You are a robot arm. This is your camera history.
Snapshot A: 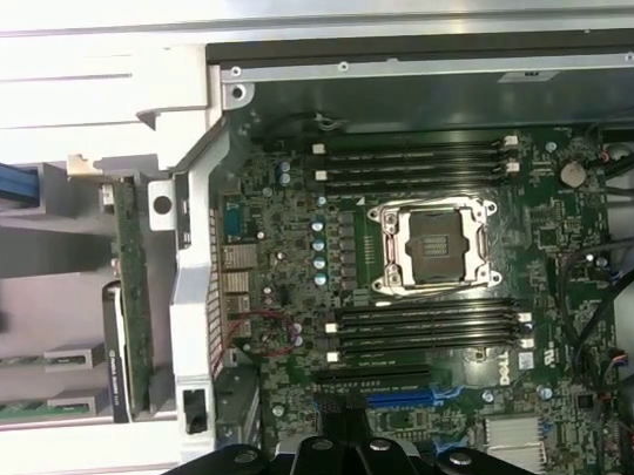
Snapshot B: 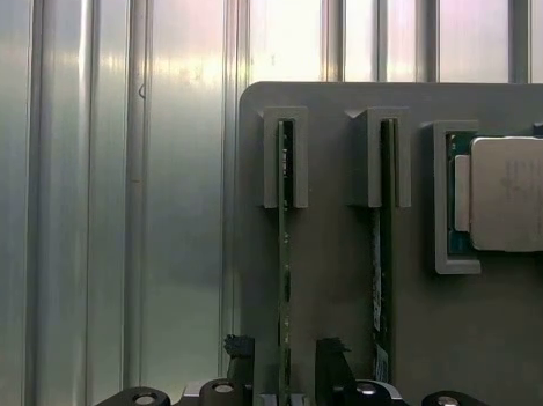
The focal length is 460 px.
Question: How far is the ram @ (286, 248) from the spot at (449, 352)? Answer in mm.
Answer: 79 mm

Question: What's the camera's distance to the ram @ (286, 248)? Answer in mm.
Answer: 170 mm

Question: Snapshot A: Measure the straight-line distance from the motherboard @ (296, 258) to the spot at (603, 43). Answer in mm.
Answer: 236 mm

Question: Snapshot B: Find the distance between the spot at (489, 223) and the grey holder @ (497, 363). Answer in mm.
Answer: 59 mm

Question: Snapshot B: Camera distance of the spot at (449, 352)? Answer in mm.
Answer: 184 mm

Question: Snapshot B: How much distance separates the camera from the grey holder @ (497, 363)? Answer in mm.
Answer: 185 mm

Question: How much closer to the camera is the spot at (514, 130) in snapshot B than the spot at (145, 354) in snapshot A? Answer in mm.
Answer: 137 mm

